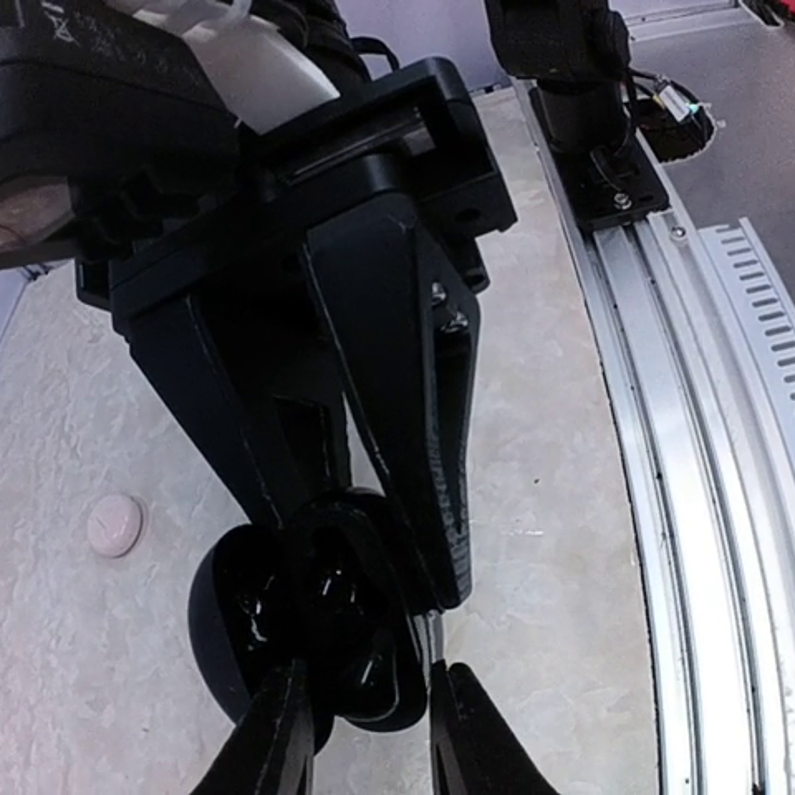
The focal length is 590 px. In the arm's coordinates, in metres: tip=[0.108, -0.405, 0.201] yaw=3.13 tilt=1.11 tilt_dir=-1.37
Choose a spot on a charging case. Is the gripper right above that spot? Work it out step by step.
Charging case: pixel (262, 621)
Where the gripper would land: (372, 689)
Error right in the image ~ -0.017 m
Error up in the image ~ 0.012 m
Image right, in the arm's axes = (cos(yaw), sin(yaw)) = (cos(3.13), sin(3.13)) = (-1.000, 0.012)
Image up, in the arm's axes = (-sin(yaw), cos(yaw)) = (-0.012, -1.000)
Move = error right * image right + error up * image up = -0.017 * (-1.000, 0.012) + 0.012 * (-0.012, -1.000) = (0.017, -0.012) m
Target = tip + move = (0.108, -0.405) + (0.017, -0.012) = (0.125, -0.417) m
Distance to move = sqrt(0.017**2 + (-0.012)**2) = 0.021 m
Lined up (within 0.02 m)? 0.021 >= 0.02, so no
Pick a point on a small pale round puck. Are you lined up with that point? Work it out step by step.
Small pale round puck: pixel (115, 525)
Where the gripper would land: (372, 689)
Error right in the image ~ -0.274 m
Error up in the image ~ 0.144 m
Image right, in the arm's axes = (cos(yaw), sin(yaw)) = (cos(3.13), sin(3.13)) = (-1.000, 0.012)
Image up, in the arm's axes = (-sin(yaw), cos(yaw)) = (-0.012, -1.000)
Move = error right * image right + error up * image up = -0.274 * (-1.000, 0.012) + 0.144 * (-0.012, -1.000) = (0.272, -0.147) m
Target = tip + move = (0.108, -0.405) + (0.272, -0.147) = (0.380, -0.552) m
Distance to move = sqrt(0.272**2 + (-0.147)**2) = 0.309 m
Lined up (within 0.02 m)? 0.309 >= 0.02, so no
